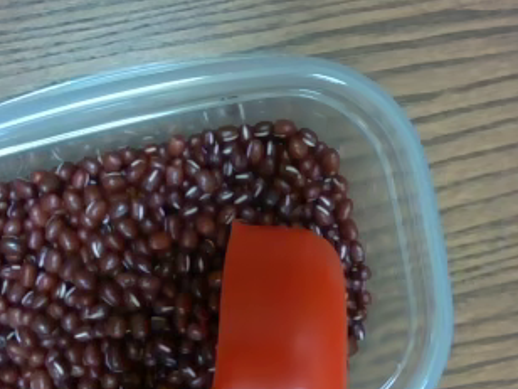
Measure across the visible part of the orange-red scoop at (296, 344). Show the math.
Physical size: about 3.1 cm
Edge pixels: (218, 336), (345, 349)
Apparent size = sqrt((345 - 218)^2 + (349 - 336)^2) = 128 px
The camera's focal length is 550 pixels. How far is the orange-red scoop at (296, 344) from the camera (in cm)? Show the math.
Distance = focal length * physical size / apparent size = 550 * 3.1 / 128 = 13.3 cm
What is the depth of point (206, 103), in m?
0.15
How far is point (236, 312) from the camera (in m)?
0.13
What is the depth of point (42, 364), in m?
0.17
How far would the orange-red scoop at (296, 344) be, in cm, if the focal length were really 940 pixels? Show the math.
Distance = focal length * physical size / apparent size = 940 * 3.1 / 128 = 22.8 cm
